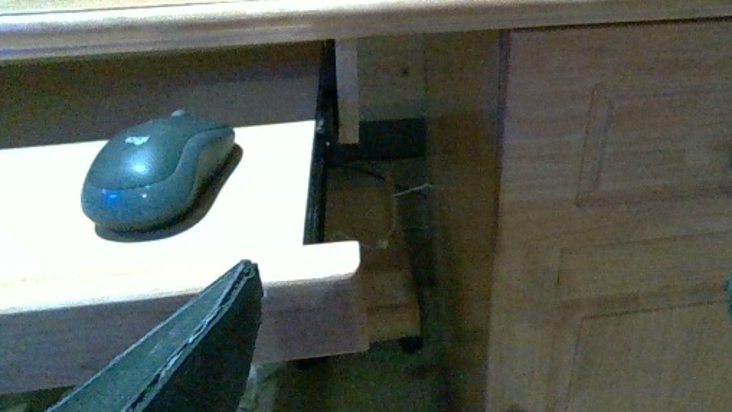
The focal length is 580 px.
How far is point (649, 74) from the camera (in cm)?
39.4
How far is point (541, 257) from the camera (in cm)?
48.3
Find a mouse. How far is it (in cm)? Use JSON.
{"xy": [146, 177], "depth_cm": 26.7}
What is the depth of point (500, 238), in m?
0.467
